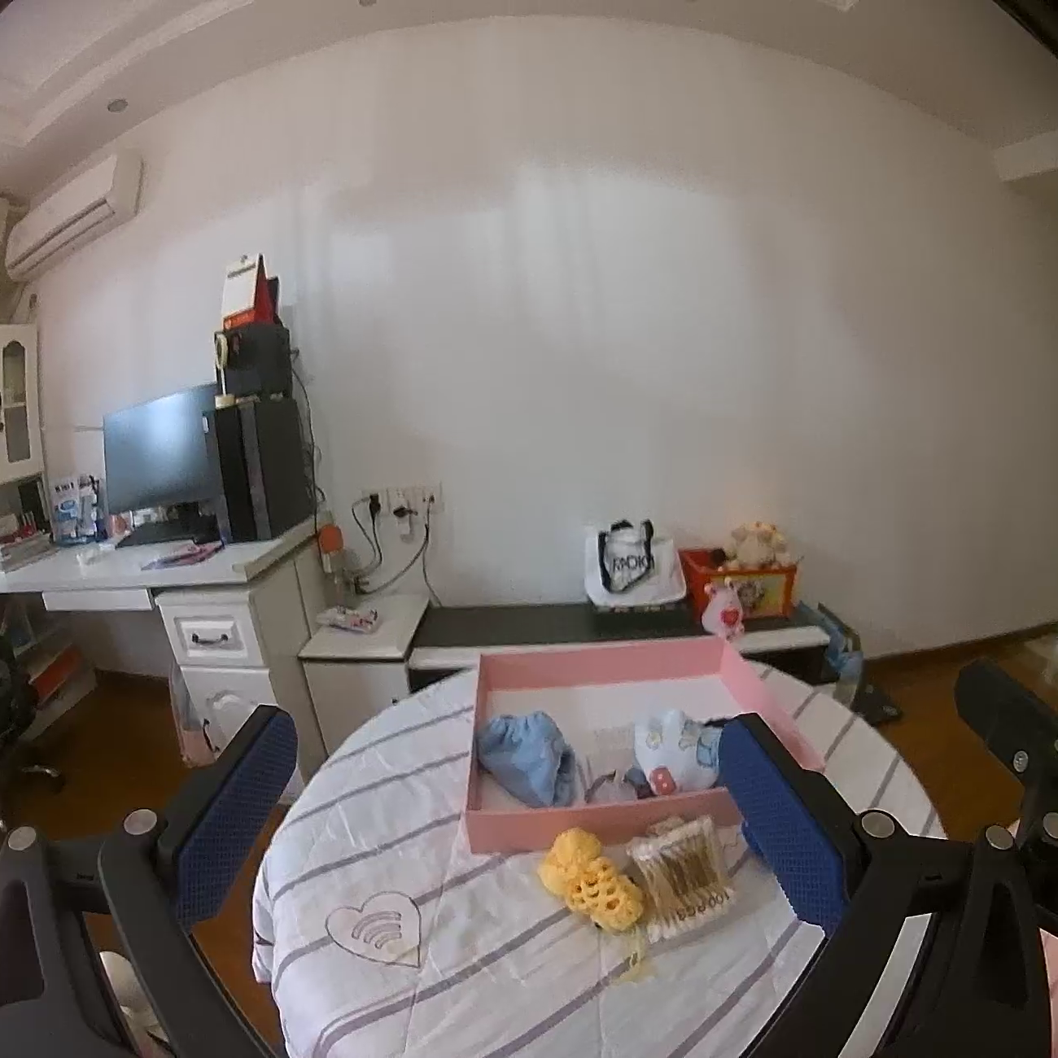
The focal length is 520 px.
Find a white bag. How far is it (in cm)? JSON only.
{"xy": [631, 567], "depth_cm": 157.1}
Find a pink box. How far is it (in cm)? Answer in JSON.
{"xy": [586, 688], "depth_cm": 62.0}
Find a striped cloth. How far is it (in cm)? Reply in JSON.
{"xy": [504, 971], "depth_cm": 27.4}
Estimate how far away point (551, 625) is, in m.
1.600
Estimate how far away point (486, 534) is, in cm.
171.3
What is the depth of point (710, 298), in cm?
142.7
